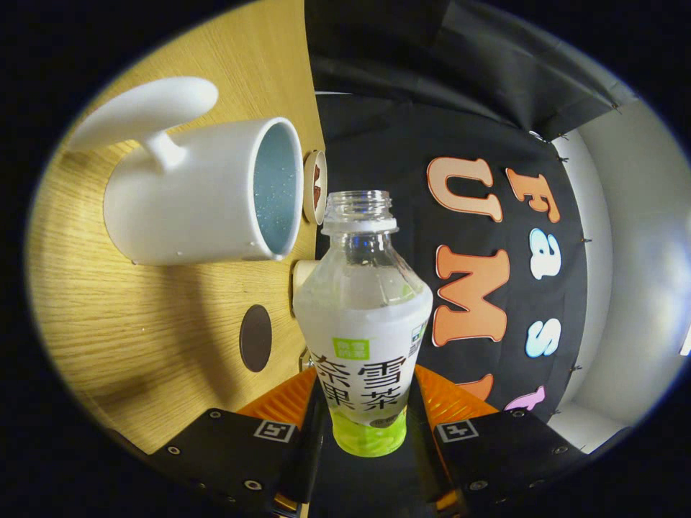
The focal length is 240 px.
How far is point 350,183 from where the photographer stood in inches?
29.28

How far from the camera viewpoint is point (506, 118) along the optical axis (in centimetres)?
78.4

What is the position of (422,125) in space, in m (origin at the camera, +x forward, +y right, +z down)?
(0.795, 0.301, -0.643)

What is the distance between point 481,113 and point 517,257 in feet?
2.69

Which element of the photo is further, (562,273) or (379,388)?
(562,273)

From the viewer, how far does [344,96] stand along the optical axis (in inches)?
30.53

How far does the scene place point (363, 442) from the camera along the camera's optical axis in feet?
0.37

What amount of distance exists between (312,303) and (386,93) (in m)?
1.04

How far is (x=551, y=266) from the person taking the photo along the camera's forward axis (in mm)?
710

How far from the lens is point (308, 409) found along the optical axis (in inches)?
3.53

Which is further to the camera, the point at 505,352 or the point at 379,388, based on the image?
the point at 505,352

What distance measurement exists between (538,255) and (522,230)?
13.3cm

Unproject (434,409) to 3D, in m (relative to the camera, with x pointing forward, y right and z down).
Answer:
(0.082, 0.039, 0.079)

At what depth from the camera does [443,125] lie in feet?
2.63

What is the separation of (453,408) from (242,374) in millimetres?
226

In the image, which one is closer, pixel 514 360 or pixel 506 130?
pixel 514 360

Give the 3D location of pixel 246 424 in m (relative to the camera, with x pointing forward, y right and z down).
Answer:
(0.064, -0.042, 0.073)

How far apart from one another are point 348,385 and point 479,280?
709 mm

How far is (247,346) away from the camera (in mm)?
243

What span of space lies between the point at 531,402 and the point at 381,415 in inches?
44.01

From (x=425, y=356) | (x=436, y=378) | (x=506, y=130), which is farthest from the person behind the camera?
(x=506, y=130)

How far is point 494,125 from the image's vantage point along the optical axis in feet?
2.74

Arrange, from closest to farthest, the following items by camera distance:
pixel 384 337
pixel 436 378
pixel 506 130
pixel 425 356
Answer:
pixel 384 337 → pixel 436 378 → pixel 425 356 → pixel 506 130
